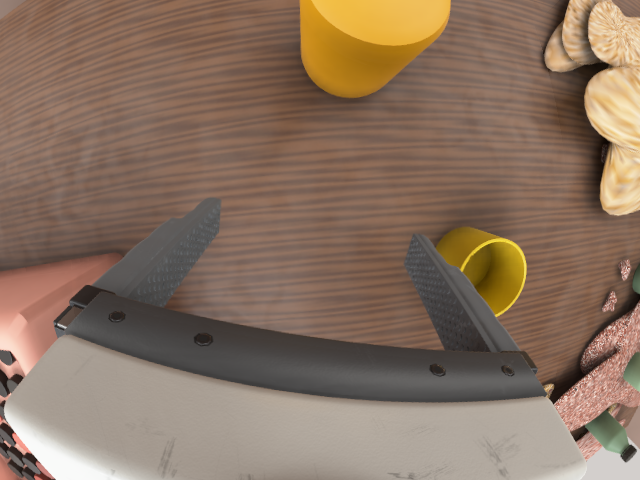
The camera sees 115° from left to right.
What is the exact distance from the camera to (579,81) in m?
0.243

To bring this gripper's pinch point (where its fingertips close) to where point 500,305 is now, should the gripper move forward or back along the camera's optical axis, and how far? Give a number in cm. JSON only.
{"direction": "forward", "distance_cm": 3.2}

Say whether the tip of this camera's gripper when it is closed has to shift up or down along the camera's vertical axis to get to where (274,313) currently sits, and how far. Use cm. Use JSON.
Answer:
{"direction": "down", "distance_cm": 7.3}

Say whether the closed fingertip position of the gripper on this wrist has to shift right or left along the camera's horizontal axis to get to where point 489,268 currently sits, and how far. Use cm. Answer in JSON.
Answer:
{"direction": "right", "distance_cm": 16.8}

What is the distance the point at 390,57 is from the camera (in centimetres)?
13.7

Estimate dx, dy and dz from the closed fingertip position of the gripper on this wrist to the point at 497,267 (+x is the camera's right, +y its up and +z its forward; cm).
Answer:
(17.0, -3.1, 5.8)

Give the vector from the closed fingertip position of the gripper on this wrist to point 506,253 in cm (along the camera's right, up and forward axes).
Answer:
(16.7, -1.7, 3.9)

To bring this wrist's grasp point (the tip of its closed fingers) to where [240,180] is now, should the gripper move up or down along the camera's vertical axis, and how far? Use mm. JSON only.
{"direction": "up", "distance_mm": 45}

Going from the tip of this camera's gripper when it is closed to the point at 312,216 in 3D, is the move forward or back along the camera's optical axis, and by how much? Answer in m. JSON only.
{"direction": "forward", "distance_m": 0.060}

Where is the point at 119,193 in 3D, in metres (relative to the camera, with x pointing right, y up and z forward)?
(-0.187, 0.043, 0.253)

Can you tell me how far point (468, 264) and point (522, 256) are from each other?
6.0cm

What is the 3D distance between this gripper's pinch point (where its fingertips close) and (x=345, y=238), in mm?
71

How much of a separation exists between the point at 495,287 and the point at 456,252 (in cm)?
6.6

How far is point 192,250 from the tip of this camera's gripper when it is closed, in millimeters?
83

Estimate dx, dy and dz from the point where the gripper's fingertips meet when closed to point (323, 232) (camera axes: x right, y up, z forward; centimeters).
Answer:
(0.6, 0.1, 6.4)

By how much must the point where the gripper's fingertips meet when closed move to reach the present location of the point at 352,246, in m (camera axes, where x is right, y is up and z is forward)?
(0.031, -0.011, 0.068)

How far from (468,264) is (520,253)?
0.060 m

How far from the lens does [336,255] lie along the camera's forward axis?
278 mm

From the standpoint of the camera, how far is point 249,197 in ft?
0.858

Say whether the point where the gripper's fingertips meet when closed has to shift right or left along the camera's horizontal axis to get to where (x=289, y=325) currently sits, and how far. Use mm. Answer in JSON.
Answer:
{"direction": "left", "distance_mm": 26}
